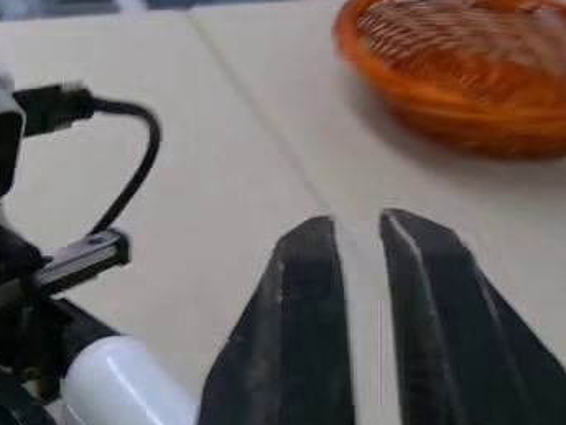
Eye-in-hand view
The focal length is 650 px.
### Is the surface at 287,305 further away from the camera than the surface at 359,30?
no

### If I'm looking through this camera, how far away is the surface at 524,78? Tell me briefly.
Somewhere near 616 mm.

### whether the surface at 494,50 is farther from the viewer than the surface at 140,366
yes

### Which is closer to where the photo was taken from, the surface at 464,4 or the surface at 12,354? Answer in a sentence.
The closer one is the surface at 12,354.

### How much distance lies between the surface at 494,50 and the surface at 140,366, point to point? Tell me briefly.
Straight line: 564 mm.

